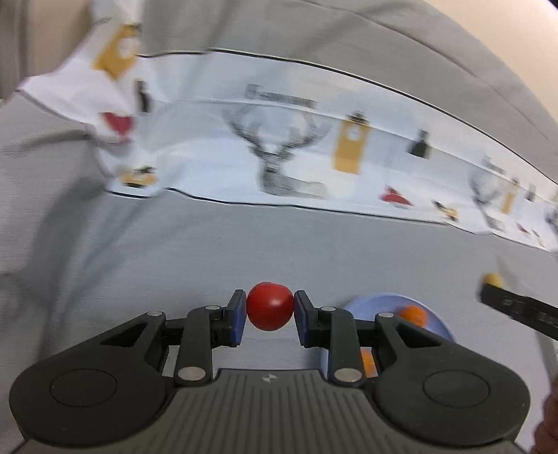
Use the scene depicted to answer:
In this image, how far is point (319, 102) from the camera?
1.505ft

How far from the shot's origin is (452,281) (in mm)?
384

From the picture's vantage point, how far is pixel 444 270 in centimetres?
39.8

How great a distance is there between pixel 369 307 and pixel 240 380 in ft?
0.92

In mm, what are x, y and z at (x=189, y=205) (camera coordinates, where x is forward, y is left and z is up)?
(362, 127, 31)

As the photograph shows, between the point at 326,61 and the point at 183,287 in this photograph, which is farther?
the point at 326,61

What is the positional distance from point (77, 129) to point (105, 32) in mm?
157

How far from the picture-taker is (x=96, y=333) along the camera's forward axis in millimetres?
208

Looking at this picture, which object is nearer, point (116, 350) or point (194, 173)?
point (116, 350)

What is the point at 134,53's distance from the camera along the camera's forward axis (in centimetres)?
26.2

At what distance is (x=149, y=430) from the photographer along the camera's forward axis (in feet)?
0.12

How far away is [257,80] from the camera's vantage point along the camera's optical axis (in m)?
0.41

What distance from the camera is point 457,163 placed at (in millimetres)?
549

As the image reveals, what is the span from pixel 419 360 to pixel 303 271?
278 mm

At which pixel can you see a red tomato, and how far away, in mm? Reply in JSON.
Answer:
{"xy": [270, 306], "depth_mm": 139}

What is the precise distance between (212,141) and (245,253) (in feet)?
0.81

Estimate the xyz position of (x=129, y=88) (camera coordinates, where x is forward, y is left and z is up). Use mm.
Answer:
(307, 216, 205)

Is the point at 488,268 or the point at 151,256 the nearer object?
the point at 151,256
